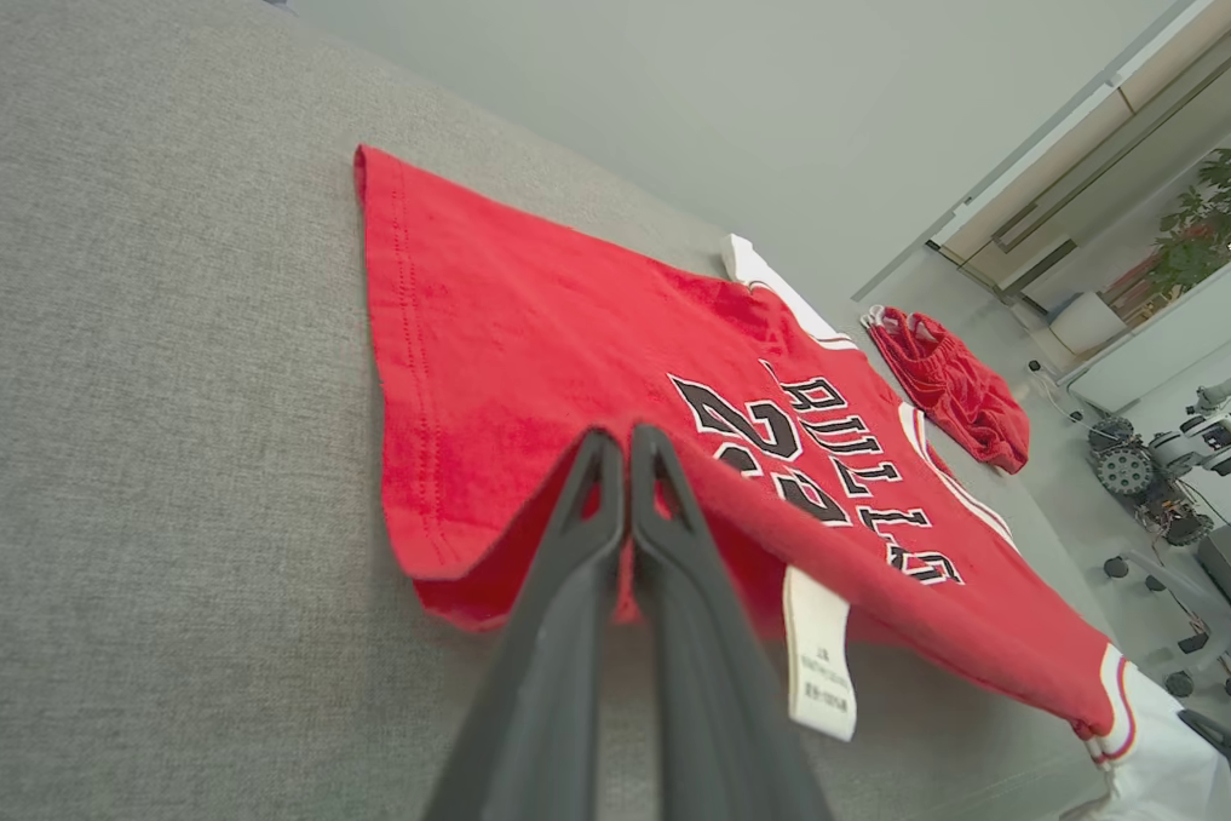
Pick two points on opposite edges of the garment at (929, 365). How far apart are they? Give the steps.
Physical span ≈ 19.3 cm
Endpoints: (870, 309), (1026, 455)
Span in pixels = √((1026 - 870)² + (455 - 309)²) = 214 px
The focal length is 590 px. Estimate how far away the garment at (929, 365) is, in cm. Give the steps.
Distance = focal length · physical span / span in pixels = 590 · 19.3 / 214 = 53.2 cm
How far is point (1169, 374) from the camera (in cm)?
278.2
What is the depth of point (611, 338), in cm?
28.3
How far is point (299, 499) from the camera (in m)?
0.171
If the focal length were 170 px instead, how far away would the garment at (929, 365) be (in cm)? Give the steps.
Distance = focal length · physical span / span in pixels = 170 · 19.3 / 214 = 15.3 cm
